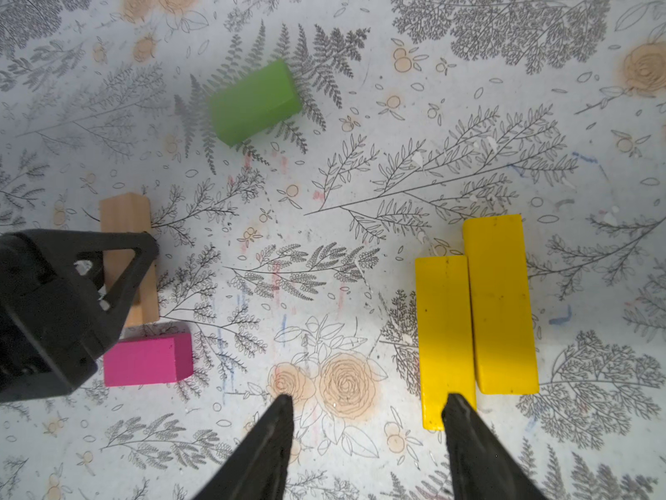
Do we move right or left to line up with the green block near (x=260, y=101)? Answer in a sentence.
To reach the green block near (x=260, y=101), the hand has to go left.
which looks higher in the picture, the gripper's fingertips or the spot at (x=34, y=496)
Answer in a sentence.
In the picture, the gripper's fingertips appear higher than the spot at (x=34, y=496).
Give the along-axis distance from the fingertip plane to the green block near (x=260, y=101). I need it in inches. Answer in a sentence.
Looking down the gripper's axis, the fingertips are behind the green block near (x=260, y=101) by 5.8 inches.
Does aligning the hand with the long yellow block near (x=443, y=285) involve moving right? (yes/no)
Yes
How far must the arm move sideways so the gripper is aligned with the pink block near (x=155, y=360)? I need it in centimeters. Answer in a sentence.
To be in line with the pink block near (x=155, y=360), the fingertips should slide 14.7 centimeters left.
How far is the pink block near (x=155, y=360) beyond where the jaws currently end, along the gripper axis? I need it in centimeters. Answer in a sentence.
The forward offset of the pink block near (x=155, y=360) from the gripper's fingertips along the gripper's pointing direction is 7.5 centimeters.
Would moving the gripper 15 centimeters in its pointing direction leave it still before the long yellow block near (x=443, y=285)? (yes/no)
No
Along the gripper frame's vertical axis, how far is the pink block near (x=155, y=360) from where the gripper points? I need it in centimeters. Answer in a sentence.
The gripper's vertical error to the pink block near (x=155, y=360), expressed in its own frame, is 6.0 centimeters down.
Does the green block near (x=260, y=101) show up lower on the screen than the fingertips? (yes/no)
No.
